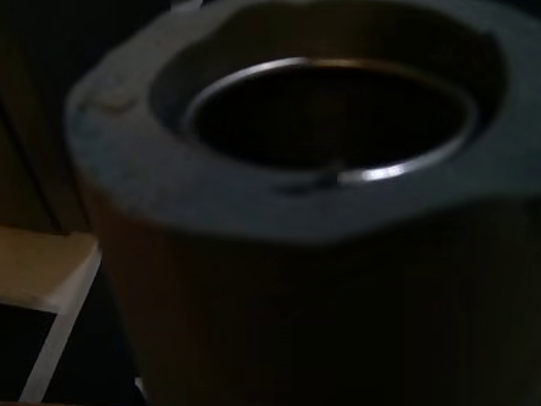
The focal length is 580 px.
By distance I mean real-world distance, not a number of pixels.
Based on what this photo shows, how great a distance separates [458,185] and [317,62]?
39 mm

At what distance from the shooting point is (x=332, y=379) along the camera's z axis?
6.2 centimetres

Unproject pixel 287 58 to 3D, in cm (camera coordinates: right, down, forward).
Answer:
(0.3, -2.2, 9.0)

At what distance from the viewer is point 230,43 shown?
0.09m

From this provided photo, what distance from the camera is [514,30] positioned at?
2.98 inches

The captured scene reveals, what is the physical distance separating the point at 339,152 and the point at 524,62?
0.03m

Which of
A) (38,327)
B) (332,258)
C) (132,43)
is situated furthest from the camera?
(38,327)

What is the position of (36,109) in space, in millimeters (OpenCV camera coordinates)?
(-268, -107, 654)

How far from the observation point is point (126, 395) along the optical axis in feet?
2.53

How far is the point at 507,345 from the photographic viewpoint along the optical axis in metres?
0.06

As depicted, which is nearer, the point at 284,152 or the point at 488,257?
the point at 488,257

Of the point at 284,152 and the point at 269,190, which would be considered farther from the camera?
the point at 284,152

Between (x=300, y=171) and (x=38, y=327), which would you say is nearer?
(x=300, y=171)

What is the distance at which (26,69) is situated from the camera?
0.60 metres

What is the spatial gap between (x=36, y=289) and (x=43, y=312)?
40mm

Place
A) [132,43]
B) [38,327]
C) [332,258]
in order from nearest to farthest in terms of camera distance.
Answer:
[332,258]
[132,43]
[38,327]

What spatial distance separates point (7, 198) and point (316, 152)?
83.4 cm

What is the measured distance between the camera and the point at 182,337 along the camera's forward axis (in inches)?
2.47

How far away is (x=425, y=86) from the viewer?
0.08 m

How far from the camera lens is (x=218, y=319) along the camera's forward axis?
0.194 ft

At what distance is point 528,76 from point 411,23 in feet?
0.07

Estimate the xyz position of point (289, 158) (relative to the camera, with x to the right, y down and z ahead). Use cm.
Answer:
(0.3, -0.7, 9.5)

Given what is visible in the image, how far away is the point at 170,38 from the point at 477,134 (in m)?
0.04
